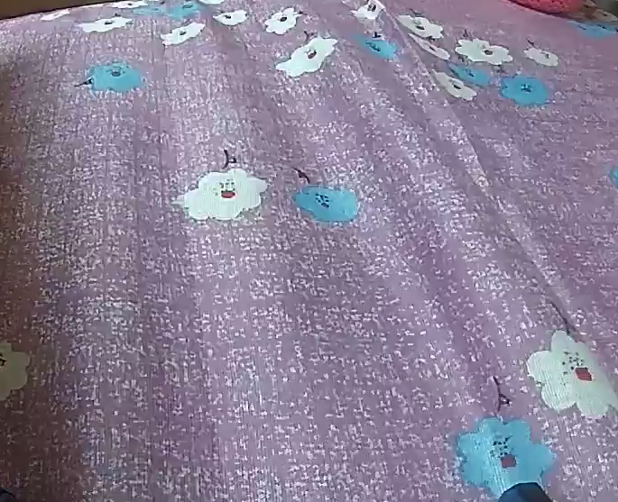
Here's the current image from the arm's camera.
Point (291,423) sits 12.0cm from the camera.
Point (283,475) sits 11.1cm from the camera.
Point (397,97) sits 21.2cm from the camera.
Point (317,396) sits 12.5cm from the camera.
Point (374,244) sits 15.9cm from the camera.
Point (222,104) sits 20.6cm from the camera.
Looking through the camera, point (253,480) is about 10.9cm away.
A string stretched from point (374,244) to point (317,396) would measure 5.2cm.
